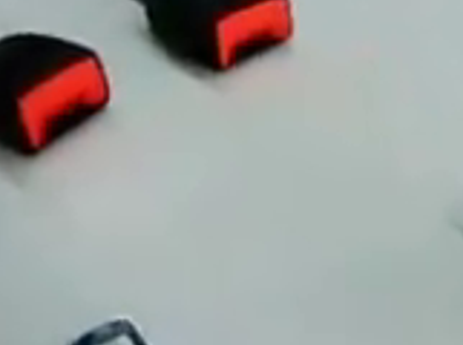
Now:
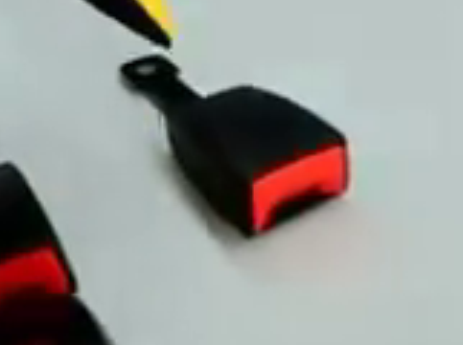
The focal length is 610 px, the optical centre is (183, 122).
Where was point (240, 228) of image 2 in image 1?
[208, 64]
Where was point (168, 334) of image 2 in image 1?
[159, 140]
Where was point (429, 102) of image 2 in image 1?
out of view
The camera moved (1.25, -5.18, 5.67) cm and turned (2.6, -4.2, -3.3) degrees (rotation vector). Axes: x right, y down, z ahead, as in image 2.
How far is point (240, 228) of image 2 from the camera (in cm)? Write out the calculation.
In image 1: (208, 64)
Lens distortion: small
Corrected for the turn = (208, 64) rotated by (-2.6, 4.2, 3.3) degrees = (255, 94)
Parallax in y = 94 - 228 = -134 px
Pixels from centre = 94 - 122 = -28 px
Depth = (focal length · move down - pixels from centre · move ahead) / parallax = (610 · (-5.18) - (-28) · 5.67) / (-134) = (-3159.8 - (-158.76)) / (-134) = -3001.04 / (-134) = 22.4 cm
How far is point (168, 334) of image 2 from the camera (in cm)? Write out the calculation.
In image 1: (159, 140)
Lens distortion: too large to triangulate
Estimated depth ≈ 19.3 cm
